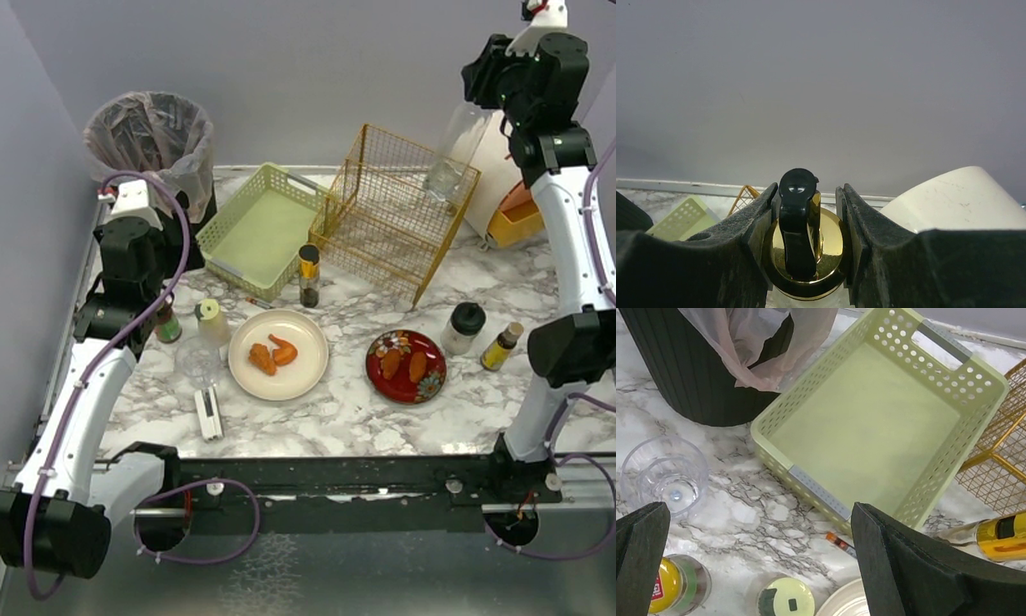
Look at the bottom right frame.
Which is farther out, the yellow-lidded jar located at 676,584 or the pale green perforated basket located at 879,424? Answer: the pale green perforated basket
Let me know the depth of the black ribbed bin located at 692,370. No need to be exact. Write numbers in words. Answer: thirty-one centimetres
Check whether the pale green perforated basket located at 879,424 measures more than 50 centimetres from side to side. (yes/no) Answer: no
